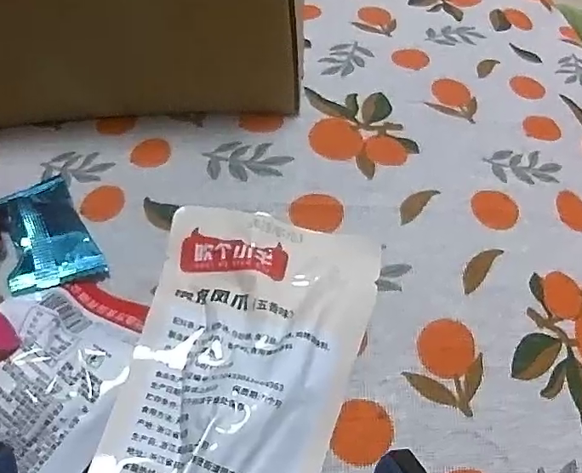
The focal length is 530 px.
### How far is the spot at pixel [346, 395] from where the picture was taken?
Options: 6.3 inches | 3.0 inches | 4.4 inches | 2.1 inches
6.3 inches

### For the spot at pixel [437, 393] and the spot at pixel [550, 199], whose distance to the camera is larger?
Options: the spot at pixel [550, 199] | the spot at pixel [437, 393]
the spot at pixel [550, 199]

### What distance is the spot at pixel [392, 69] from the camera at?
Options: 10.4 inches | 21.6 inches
10.4 inches

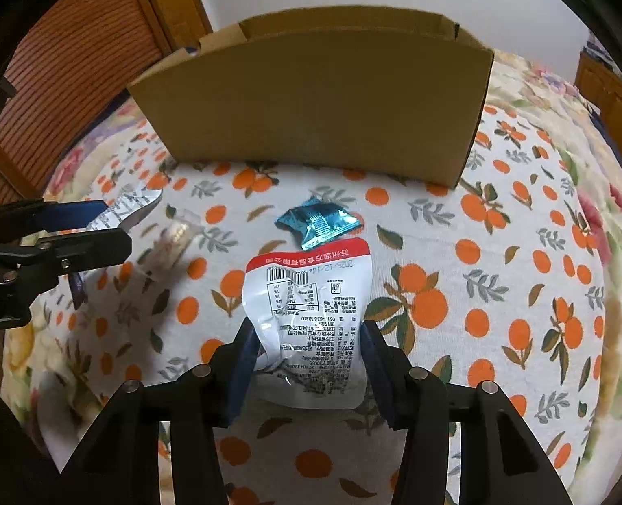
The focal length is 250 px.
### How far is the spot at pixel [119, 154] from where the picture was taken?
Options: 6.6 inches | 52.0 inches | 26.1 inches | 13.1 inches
13.1 inches

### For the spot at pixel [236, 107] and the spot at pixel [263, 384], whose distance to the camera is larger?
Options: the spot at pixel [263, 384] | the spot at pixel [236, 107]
the spot at pixel [236, 107]

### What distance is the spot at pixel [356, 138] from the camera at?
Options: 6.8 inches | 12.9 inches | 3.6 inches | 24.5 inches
6.8 inches

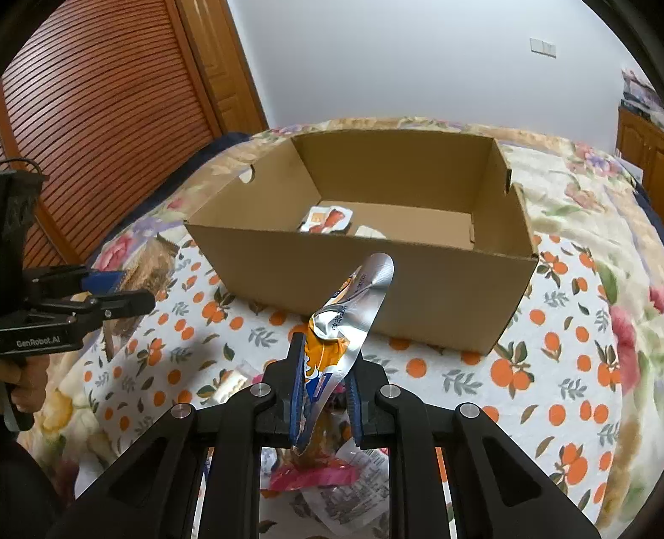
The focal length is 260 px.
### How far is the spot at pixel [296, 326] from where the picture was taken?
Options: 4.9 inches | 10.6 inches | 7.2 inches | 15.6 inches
10.6 inches

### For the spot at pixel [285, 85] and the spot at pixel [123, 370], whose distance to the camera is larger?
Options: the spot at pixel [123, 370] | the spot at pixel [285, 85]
the spot at pixel [285, 85]

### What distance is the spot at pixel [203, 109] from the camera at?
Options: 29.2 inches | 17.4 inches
29.2 inches

